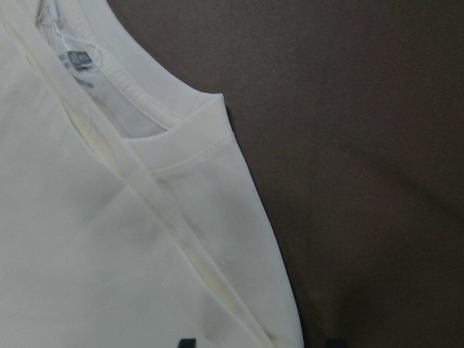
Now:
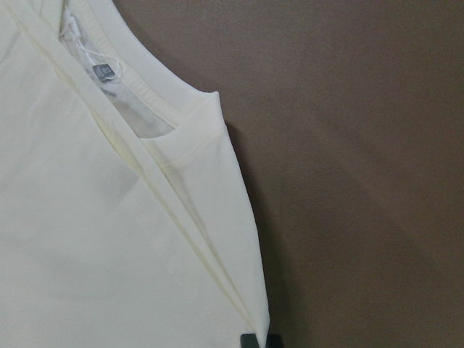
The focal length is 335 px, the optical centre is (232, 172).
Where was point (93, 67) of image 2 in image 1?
[68, 53]
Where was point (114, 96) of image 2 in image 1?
[91, 87]
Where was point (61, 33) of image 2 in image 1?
[38, 17]
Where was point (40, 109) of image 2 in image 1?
[6, 102]
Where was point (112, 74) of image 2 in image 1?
[89, 62]
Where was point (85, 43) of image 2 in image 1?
[62, 27]
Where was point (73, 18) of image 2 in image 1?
[52, 0]
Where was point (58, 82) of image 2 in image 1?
[29, 71]
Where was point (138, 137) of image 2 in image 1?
[122, 137]
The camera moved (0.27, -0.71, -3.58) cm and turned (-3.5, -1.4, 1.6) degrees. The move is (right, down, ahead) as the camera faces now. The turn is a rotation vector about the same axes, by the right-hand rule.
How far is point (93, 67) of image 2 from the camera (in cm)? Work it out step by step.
In image 1: (68, 53)
Lens distortion: small
Corrected for the turn = (68, 53) rotated by (3.5, 1.4, -1.6) degrees = (71, 36)
Parallax in y = 36 - 67 = -31 px
Pixels from centre = 36 - 172 = -136 px
Depth = (focal length * move down - pixels from centre * move ahead) / parallax = (335 * (-0.71) - (-136) * (-3.58)) / (-31) = (-237.85 - 486.88) / (-31) = -724.73 / (-31) = 23.4 cm
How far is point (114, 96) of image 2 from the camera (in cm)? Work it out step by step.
In image 1: (91, 87)
Lens distortion: small
Corrected for the turn = (91, 87) rotated by (3.5, 1.4, -1.6) degrees = (96, 70)
Parallax in y = 70 - 96 = -26 px
Pixels from centre = 70 - 172 = -102 px
Depth = (focal length * move down - pixels from centre * move ahead) / parallax = (335 * (-0.71) - (-102) * (-3.58)) / (-26) = (-237.85 - 365.16) / (-26) = -603.01 / (-26) = 23.2 cm
